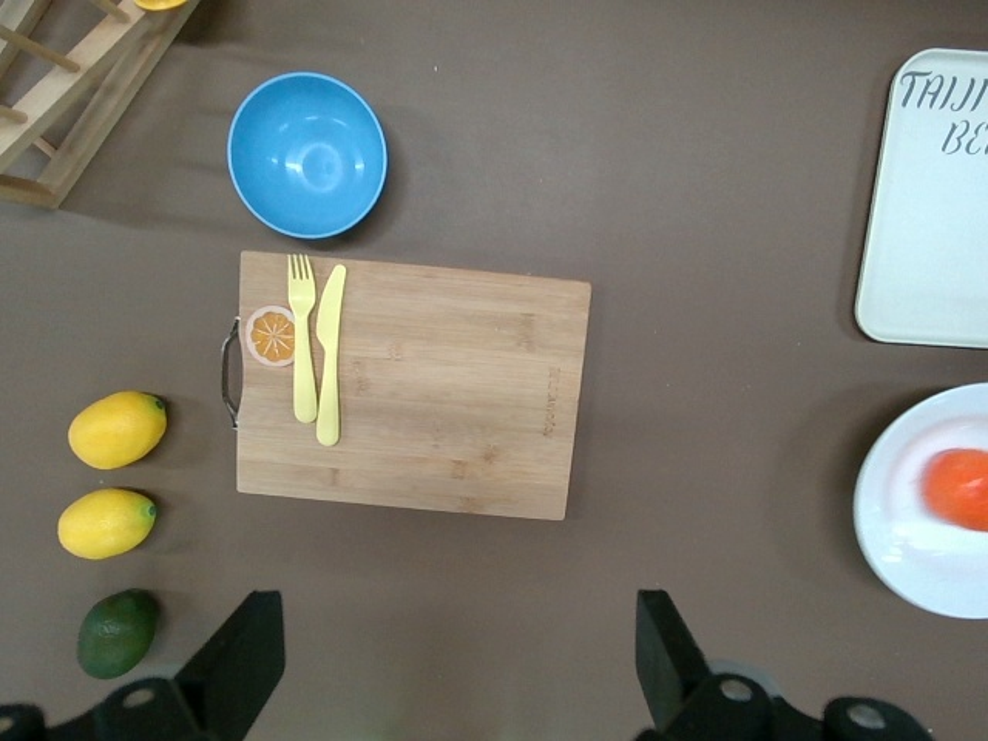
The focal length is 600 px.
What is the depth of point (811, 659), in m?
0.645
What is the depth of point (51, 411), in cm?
59.3
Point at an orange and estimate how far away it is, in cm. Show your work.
Location: (954, 477)
Opposite edges: (955, 450), (955, 522)
Apparent size = 522 - 450 = 72 px
Real size ≈ 7.1 cm
Distance = focal length × real size / apparent size = 600 × 7.1 / 72 = 59.2 cm
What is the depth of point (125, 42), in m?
0.494
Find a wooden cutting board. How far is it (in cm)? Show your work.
Location: (460, 362)
Opposite edges: (243, 371), (577, 401)
Apparent size = √((577 - 243)² + (401 - 371)²) = 335 px
Real size ≈ 32.2 cm
Distance = focal length × real size / apparent size = 600 × 32.2 / 335 = 57.7 cm
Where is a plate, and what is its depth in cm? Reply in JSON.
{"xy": [928, 559], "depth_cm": 62.5}
